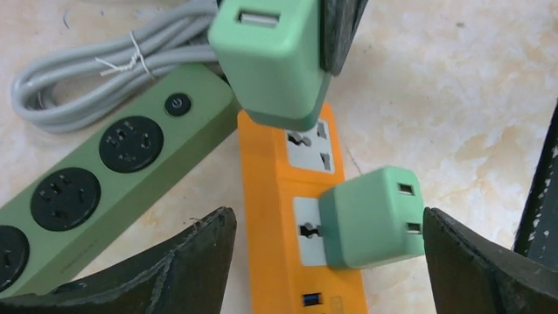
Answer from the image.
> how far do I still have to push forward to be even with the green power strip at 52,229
Approximately 2.1 centimeters.
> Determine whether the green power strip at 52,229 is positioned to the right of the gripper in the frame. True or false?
False.
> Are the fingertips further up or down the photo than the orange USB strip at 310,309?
Up.
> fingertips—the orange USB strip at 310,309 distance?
Approximately 4.1 centimeters.
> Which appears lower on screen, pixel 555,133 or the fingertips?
The fingertips.
